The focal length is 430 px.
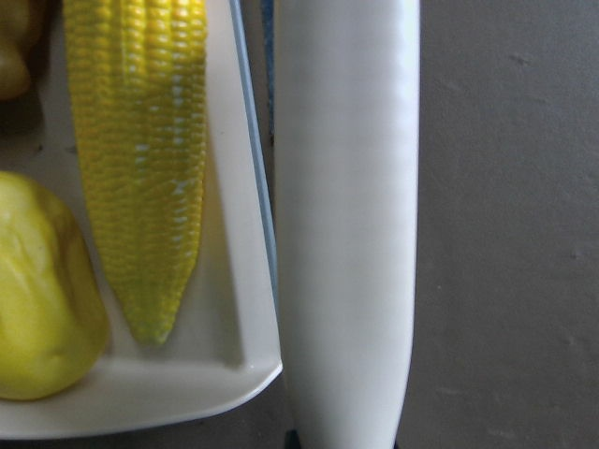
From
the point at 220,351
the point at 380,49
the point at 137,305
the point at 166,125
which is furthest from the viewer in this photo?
the point at 220,351

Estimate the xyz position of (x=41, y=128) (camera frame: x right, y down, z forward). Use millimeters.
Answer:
(-121, -44, 202)

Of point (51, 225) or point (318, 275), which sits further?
point (51, 225)

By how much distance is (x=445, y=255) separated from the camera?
0.673 feet

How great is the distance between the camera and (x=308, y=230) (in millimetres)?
104

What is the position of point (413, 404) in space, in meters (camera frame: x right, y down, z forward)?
(0.056, 0.090, 0.213)

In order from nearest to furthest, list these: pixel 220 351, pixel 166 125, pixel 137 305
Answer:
pixel 166 125
pixel 137 305
pixel 220 351

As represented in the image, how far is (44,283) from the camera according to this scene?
16.6 centimetres

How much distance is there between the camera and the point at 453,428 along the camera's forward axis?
214mm

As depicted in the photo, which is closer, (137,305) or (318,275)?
(318,275)

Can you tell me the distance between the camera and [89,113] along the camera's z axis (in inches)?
6.23

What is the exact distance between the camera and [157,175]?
16.1 cm

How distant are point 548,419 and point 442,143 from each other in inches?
5.71

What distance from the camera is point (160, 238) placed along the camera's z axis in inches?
6.67

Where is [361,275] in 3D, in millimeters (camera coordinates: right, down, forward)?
(14, 12, 102)

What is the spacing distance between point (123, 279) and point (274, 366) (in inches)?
3.22

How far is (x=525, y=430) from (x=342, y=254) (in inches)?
6.97

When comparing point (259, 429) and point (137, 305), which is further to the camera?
point (259, 429)

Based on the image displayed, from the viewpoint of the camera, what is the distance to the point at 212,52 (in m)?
0.194

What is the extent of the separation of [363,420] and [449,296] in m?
0.117

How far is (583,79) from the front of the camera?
193mm

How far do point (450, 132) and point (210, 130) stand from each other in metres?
0.110

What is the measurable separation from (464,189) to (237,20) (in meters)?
0.129
